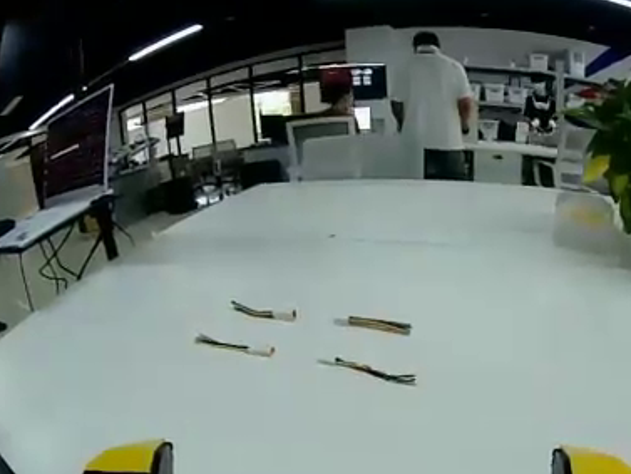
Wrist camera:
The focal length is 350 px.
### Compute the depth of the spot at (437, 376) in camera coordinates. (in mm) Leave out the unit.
273

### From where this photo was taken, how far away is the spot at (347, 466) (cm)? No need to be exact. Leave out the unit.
20

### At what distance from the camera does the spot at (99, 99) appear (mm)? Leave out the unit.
673

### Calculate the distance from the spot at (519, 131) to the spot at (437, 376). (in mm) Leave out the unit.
5658

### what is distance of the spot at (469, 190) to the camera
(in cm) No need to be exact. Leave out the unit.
96

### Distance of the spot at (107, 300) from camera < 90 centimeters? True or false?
true

